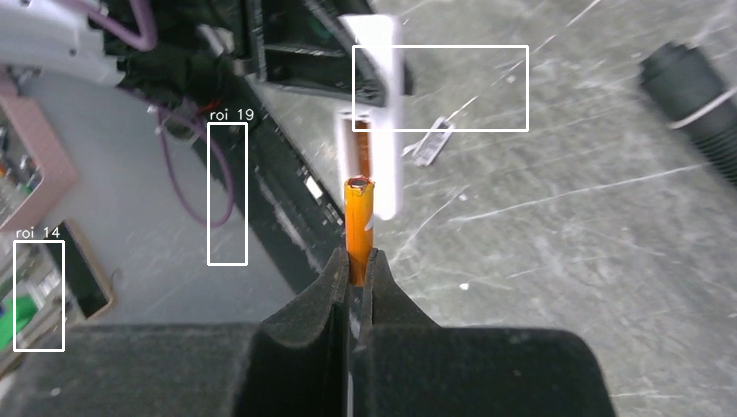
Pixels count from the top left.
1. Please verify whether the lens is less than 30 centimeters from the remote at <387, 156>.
Yes.
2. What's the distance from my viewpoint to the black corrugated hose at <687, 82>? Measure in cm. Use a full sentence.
The black corrugated hose at <687, 82> has a depth from the camera of 33.0 centimeters.
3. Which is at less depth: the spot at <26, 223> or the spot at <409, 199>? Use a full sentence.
Between the spot at <26, 223> and the spot at <409, 199>, the one that comes first in depth is the spot at <409, 199>.
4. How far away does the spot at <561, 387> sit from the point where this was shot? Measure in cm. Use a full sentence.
In this image, the depth of the spot at <561, 387> is roughly 3.0 centimeters.
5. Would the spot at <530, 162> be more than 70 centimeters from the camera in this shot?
No.
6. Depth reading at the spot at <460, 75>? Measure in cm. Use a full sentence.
The spot at <460, 75> lies at roughly 43.7 centimeters from the camera.
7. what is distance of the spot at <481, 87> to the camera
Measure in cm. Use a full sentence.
The spot at <481, 87> has a depth from the camera of 43.1 centimeters.
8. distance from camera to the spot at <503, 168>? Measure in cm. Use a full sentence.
Along the camera's viewing axis, the spot at <503, 168> is 43.1 centimeters out.
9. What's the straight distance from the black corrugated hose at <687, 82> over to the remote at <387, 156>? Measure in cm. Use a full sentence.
In the real scene, the black corrugated hose at <687, 82> and the remote at <387, 156> are separated by 29.2 centimeters, point to point.
